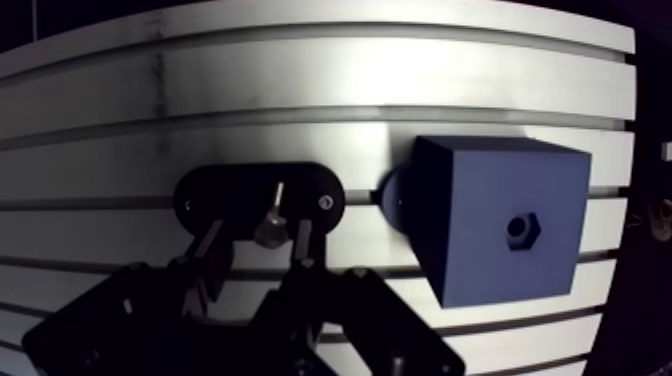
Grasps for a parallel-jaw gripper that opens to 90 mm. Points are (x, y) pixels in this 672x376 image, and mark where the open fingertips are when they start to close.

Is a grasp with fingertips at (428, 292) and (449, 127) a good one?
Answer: Yes

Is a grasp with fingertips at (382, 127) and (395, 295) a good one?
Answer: No

